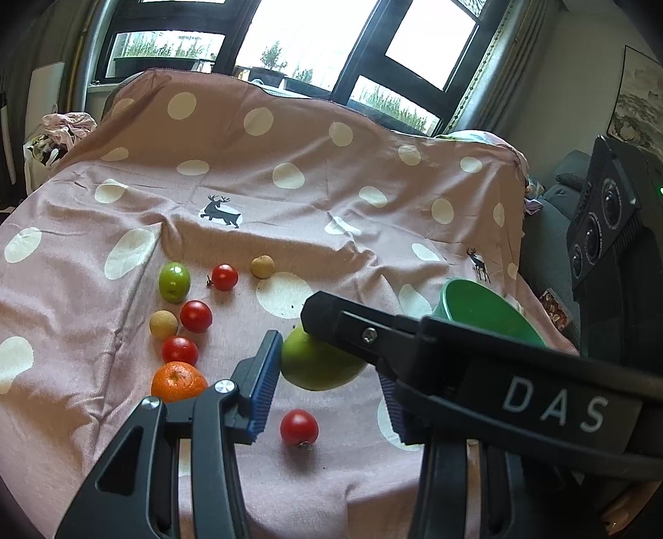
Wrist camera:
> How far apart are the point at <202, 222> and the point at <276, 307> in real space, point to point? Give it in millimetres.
135 millimetres
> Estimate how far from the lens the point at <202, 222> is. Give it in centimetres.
27.6 centimetres
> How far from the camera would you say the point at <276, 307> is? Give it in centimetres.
26.7 centimetres
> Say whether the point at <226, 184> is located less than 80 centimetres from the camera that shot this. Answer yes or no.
Yes
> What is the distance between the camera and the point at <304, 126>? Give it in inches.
20.9 inches
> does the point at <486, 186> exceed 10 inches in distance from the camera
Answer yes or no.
Yes
